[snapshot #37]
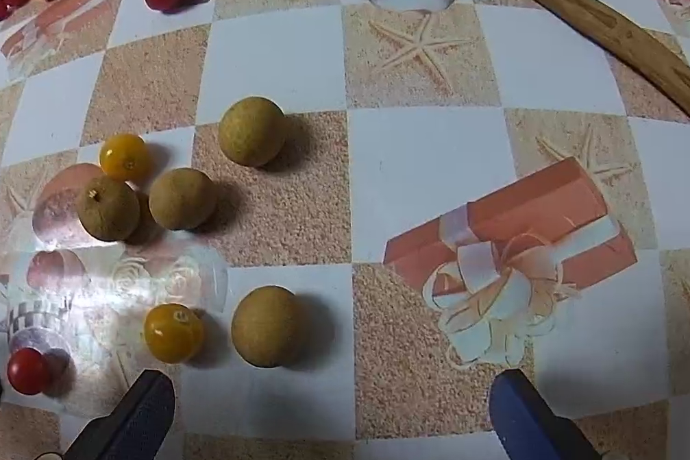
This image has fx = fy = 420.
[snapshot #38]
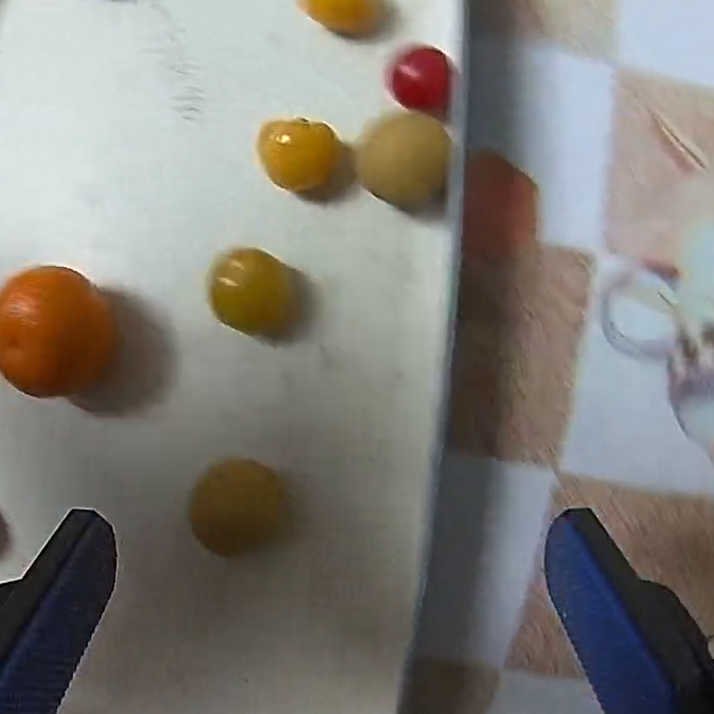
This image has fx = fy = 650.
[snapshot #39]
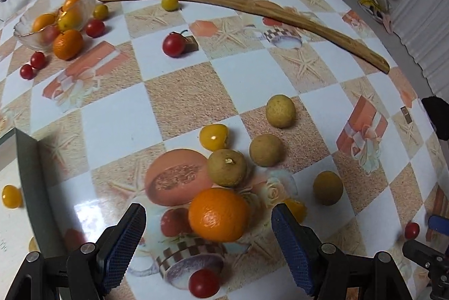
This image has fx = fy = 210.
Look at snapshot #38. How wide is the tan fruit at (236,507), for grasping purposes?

2.6 centimetres.

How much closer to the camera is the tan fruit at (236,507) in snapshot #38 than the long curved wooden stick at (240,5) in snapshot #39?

4.7 centimetres.

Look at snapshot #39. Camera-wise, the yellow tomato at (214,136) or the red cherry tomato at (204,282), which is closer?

The red cherry tomato.

